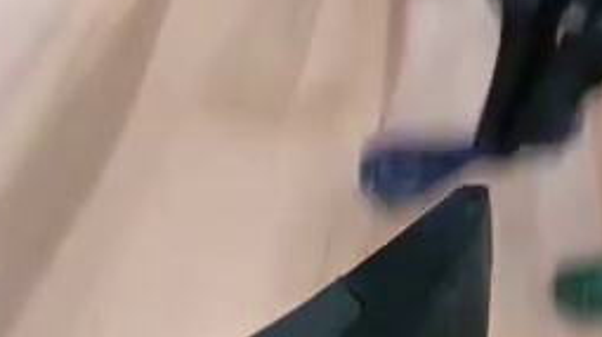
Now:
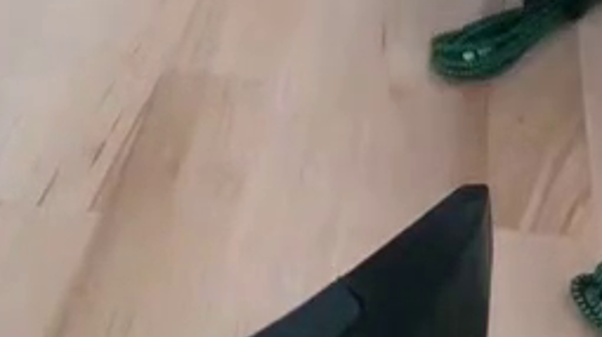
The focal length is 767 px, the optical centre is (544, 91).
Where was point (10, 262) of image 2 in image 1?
out of view
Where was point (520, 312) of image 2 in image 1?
out of view
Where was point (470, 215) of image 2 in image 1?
on the gripper
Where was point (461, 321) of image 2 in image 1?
on the gripper
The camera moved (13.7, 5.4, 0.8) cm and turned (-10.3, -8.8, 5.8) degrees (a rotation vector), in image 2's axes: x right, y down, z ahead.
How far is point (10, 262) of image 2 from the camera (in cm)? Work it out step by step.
Same point in image 1: out of view, so can't triangulate
Depth: about 25.4 cm
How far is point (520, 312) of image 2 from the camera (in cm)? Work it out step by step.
Same point in image 1: out of view, so can't triangulate
Depth: about 28.9 cm
